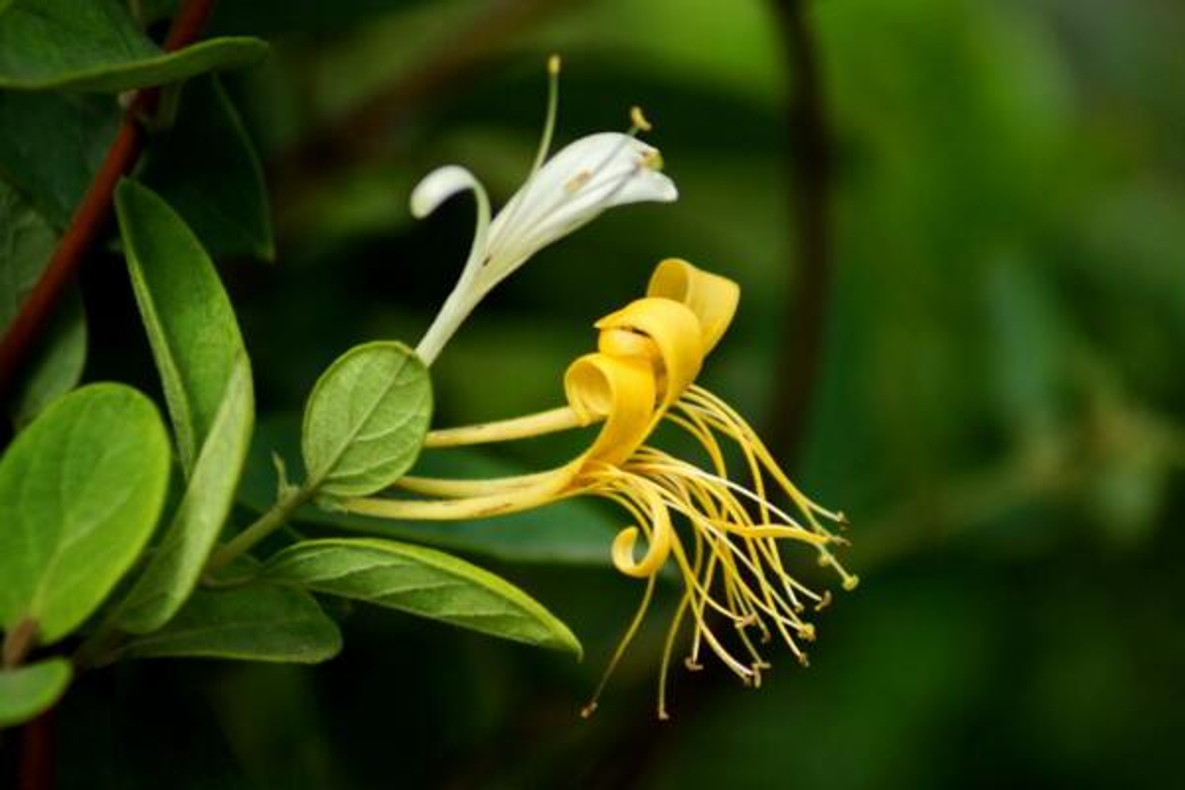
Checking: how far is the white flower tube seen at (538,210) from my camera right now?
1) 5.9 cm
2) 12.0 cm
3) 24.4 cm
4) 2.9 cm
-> 3
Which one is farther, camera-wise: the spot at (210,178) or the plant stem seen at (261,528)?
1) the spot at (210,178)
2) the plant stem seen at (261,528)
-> 1
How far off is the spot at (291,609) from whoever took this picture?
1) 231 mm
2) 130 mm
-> 1
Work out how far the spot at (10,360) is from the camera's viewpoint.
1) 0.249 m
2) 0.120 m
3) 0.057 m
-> 1
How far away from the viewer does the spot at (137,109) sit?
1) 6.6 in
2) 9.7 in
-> 2
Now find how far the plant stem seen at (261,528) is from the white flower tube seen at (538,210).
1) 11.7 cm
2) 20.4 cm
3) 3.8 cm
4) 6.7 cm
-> 3
